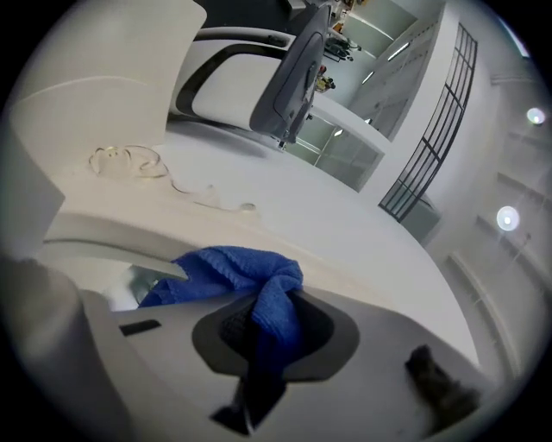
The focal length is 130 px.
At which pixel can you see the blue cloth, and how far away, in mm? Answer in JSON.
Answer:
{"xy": [234, 272], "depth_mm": 98}

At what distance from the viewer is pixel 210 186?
15.5cm

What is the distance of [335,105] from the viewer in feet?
4.602

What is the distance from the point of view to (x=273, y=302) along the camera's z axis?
0.266 ft

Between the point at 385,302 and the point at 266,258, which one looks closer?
the point at 266,258

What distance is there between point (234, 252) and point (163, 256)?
2.97 inches

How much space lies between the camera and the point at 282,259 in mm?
108

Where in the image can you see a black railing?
[431,139]

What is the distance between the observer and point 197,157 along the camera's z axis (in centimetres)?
20.7

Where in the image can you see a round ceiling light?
(508, 218)

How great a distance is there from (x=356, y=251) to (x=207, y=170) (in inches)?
11.38

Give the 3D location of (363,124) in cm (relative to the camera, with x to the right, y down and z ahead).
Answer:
(126.9, -144.2, 147.1)

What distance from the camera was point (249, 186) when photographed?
20.8cm

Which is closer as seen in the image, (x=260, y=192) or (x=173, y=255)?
(x=173, y=255)

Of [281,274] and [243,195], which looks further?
[243,195]

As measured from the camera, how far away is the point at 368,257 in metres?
0.220

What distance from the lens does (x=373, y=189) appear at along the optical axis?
195.7 cm

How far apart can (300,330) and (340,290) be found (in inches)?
3.16

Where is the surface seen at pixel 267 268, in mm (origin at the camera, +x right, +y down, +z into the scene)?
(-8, 37, 102)

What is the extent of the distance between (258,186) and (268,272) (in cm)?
15.9
